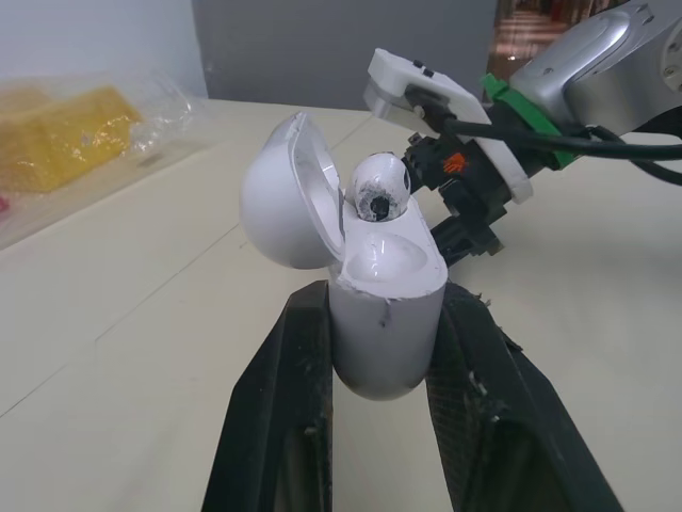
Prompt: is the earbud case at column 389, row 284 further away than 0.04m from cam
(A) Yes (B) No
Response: (A) Yes

